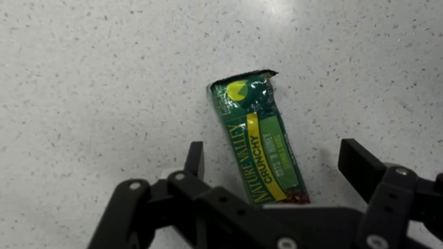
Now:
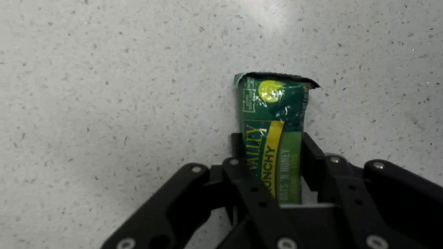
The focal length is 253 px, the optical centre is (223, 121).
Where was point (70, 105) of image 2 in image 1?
[97, 108]
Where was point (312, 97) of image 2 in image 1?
[308, 88]
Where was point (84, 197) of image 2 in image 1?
[113, 187]
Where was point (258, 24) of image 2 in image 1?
[255, 27]
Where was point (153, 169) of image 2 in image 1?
[170, 160]
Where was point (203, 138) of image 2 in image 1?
[213, 131]
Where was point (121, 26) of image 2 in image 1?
[137, 36]
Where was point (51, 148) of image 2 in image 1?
[83, 146]
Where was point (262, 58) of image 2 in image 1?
[261, 57]
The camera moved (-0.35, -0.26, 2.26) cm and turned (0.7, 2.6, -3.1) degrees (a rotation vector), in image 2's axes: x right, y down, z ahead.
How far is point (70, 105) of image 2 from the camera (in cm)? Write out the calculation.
Same point in image 1: (97, 108)
Lens distortion: small
Without the rotation = (97, 108) rotated by (-0.7, -2.6, 3.1) degrees = (83, 104)
Shift in x = 83 - 70 = 13 px
Pixels from centre = 83 - 223 = -140 px
Depth = (focal length × move right - pixels from centre × move ahead) / shift = (253 × (-0.35) - (-140) × 2.26) / 13 = (-88.55 - (-316.4)) / 13 = 227.85 / 13 = 17.5 cm
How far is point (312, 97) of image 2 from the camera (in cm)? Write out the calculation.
Same point in image 1: (308, 88)
Lens distortion: small
Without the rotation = (308, 88) rotated by (-0.7, -2.6, 3.1) degrees = (297, 96)
Shift in x = 297 - 312 = -15 px
Pixels from centre = 297 - 223 = 74 px
Depth = (focal length × move right - pixels from centre × move ahead) / shift = (253 × (-0.35) - 74 × 2.26) / (-15) = (-88.55 - 167.24) / (-15) = -255.79 / (-15) = 17.1 cm
